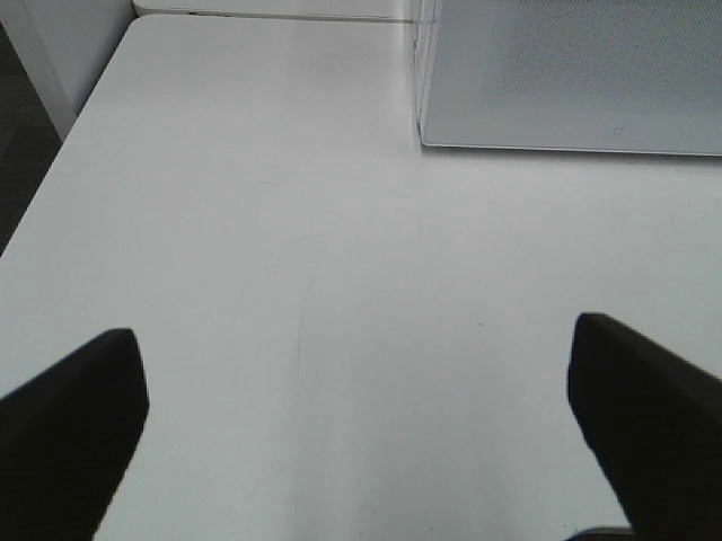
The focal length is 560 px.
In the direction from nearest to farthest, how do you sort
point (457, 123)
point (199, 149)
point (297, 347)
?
point (297, 347) → point (457, 123) → point (199, 149)

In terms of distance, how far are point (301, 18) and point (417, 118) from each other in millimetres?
263

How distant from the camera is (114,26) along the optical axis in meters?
0.66

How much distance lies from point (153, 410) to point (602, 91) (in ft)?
1.42

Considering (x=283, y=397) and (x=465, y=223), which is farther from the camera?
(x=465, y=223)

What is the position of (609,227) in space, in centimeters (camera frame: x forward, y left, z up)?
(48.4, -21.7, 1.6)

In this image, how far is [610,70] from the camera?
462mm

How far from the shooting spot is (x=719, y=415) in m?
0.08

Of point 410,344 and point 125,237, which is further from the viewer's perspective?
point 125,237

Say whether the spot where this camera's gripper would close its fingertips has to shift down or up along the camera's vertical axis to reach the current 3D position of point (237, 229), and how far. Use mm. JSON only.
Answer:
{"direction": "up", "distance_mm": 46}

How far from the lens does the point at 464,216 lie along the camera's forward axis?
1.605 ft

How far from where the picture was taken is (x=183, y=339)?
1.331ft

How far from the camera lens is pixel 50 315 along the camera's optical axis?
417 mm

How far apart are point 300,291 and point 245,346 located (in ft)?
0.20

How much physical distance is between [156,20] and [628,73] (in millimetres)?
539

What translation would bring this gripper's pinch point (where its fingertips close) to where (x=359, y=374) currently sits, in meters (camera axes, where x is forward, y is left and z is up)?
(0.270, 0.000, -0.059)

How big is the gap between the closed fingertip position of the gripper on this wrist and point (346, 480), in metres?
0.25

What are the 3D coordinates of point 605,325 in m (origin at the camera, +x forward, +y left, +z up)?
(0.112, -0.049, -0.016)

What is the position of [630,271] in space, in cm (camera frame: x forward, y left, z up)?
(45.4, -21.9, -2.0)

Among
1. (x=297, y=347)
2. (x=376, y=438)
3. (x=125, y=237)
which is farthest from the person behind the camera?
(x=125, y=237)

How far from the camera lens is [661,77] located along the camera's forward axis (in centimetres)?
46.5

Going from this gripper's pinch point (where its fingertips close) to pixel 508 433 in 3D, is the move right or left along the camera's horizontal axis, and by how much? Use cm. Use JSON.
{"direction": "right", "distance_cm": 9.8}

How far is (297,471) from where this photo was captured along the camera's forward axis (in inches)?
13.70

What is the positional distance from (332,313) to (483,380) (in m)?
0.12

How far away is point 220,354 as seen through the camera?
399mm

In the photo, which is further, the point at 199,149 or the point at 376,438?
the point at 199,149

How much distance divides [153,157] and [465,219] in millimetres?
297
